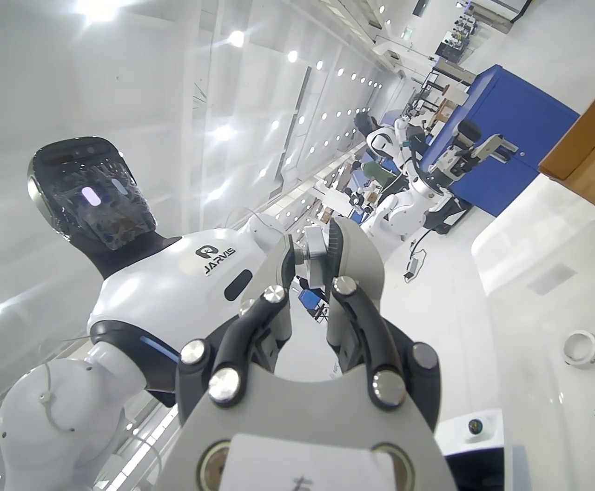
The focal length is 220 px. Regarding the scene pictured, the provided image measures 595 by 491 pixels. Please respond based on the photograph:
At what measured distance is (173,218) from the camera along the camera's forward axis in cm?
452.5

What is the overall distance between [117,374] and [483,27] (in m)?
8.264

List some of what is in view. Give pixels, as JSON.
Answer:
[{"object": "white ring", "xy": [578, 348]}]

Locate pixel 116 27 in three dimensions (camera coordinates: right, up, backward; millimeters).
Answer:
(-2279, 2494, -2330)

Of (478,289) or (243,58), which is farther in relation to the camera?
(243,58)

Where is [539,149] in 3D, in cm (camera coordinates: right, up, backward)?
(120.0, 44.8, -109.2)

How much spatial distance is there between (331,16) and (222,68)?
11.052 ft

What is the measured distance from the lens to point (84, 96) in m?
2.442

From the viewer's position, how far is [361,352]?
71 millimetres

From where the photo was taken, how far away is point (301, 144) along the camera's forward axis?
22.789 ft

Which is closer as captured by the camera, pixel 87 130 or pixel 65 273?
pixel 87 130

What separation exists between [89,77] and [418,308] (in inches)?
178.07

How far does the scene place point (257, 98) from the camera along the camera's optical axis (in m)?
4.658

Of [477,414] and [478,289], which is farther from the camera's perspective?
[478,289]

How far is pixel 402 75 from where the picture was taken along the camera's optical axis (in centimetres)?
723.0

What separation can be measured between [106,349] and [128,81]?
154.56 inches

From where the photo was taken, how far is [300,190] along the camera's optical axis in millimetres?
7467

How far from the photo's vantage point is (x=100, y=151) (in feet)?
1.283
